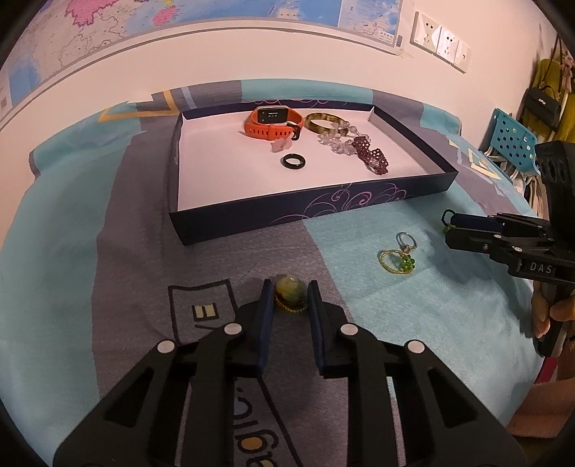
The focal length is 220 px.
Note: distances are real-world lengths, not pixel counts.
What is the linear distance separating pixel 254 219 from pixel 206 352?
0.317 feet

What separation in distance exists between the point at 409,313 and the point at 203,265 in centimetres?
14.0

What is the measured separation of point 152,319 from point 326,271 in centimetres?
11.4

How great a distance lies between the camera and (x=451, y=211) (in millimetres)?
195

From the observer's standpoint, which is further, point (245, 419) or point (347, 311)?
point (347, 311)

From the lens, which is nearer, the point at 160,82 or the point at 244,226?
the point at 244,226

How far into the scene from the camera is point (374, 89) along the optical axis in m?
0.360

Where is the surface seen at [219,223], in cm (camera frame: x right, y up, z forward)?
(-4.5, 0.6, 13.7)

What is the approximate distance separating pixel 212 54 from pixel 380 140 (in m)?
0.287

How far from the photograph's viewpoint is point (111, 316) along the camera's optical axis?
99 mm

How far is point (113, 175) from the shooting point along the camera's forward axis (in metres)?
0.181

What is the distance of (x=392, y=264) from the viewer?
0.489 ft

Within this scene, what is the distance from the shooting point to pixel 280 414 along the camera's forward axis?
0.273 ft

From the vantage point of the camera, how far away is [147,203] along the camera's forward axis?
0.526ft

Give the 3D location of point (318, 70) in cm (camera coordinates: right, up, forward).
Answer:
(5.1, 28.4, 31.0)

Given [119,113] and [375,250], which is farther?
[119,113]

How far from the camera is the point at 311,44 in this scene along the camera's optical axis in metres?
0.268
